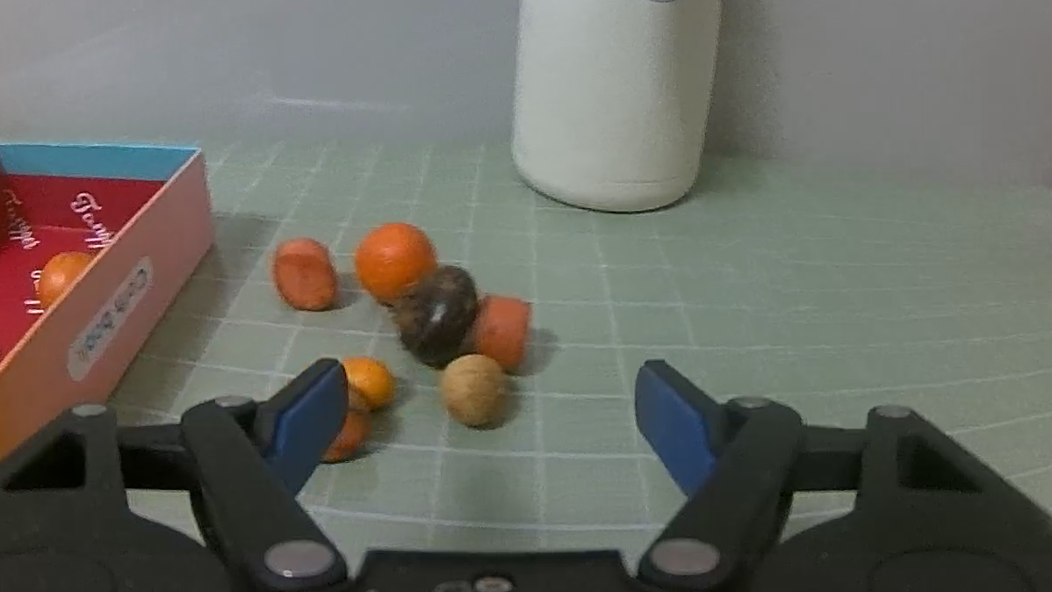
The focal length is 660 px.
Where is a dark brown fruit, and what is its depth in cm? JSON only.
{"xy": [435, 314], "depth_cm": 25.8}
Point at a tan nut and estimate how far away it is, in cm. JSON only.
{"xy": [477, 388], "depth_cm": 23.3}
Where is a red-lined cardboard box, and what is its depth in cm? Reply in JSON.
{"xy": [155, 273], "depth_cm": 27.6}
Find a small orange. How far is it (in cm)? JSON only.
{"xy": [370, 380], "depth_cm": 23.8}
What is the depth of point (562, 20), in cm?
36.5
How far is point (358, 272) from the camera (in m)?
0.303
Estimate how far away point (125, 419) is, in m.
0.226
